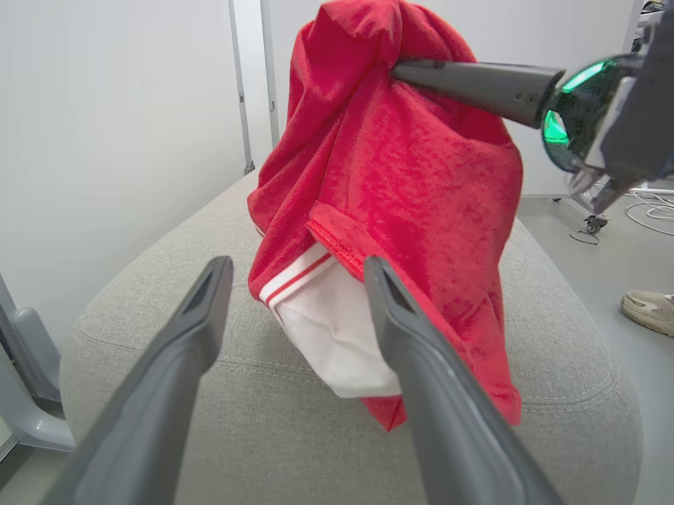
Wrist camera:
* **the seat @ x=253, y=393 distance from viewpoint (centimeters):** 28
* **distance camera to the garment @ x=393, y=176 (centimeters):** 17
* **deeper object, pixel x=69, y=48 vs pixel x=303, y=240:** pixel x=69, y=48
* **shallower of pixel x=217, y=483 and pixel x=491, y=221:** pixel x=491, y=221
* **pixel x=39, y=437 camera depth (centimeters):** 48
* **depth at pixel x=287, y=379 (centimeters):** 27
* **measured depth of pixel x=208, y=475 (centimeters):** 31
